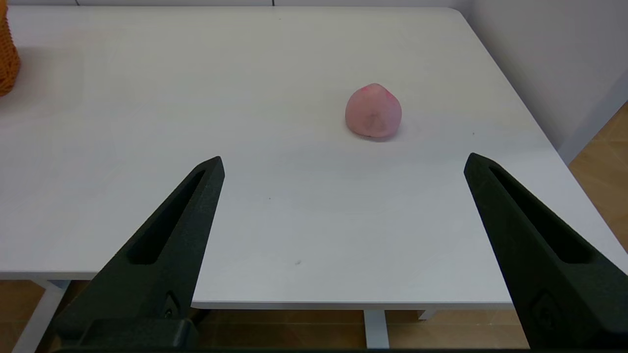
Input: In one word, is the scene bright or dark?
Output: Bright
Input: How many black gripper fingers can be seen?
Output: There are two black gripper fingers.
Input: How far is it from the peach near (374, 111) over to the point at (522, 71)?
Output: 33.5 cm
Input: whether the peach near (374, 111) is farther from the viewer than the point at (106, 49)
Output: nope
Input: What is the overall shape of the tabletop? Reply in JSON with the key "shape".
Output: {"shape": "rectangular"}
